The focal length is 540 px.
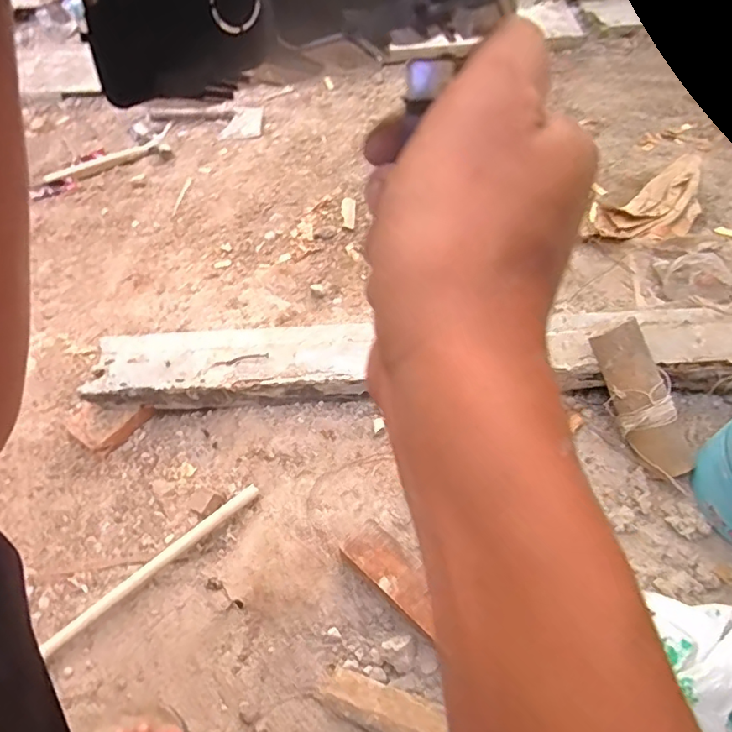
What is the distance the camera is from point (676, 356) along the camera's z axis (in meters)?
0.697

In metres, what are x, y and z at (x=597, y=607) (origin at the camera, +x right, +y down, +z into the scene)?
(0.048, 0.050, 0.111)

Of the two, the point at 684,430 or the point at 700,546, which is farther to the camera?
the point at 684,430

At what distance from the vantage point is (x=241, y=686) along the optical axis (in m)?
0.577

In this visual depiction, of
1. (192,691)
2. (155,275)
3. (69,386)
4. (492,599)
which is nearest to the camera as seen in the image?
(492,599)

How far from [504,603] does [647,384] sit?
62.5 centimetres

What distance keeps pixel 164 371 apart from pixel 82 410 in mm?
146

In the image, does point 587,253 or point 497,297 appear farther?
point 587,253

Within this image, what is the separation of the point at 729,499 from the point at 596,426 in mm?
167

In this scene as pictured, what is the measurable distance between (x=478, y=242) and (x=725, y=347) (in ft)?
2.328

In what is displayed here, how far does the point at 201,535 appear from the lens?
659 millimetres

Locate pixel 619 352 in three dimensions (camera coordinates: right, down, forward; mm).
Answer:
(313, -16, 668)

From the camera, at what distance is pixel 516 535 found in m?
0.119

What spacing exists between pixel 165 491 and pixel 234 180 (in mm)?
769

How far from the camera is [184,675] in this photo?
1.939 ft

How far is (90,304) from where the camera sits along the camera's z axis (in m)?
0.989

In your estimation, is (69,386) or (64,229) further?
(64,229)

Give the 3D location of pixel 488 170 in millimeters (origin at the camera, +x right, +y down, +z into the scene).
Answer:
(30, -47, 132)

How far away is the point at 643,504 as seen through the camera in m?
0.657

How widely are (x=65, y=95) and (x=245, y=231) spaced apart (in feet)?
3.005

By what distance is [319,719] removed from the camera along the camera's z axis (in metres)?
0.560

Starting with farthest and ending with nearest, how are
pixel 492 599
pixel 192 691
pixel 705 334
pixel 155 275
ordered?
pixel 155 275 → pixel 705 334 → pixel 192 691 → pixel 492 599

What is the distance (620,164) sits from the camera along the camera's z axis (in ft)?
3.497
